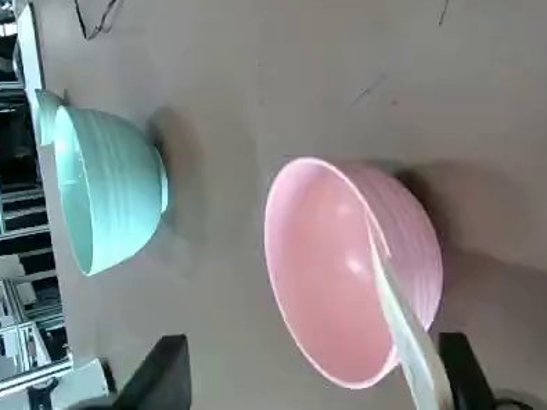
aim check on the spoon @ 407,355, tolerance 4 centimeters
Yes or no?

Yes.

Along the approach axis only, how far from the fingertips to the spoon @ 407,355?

Around 14 millimeters.

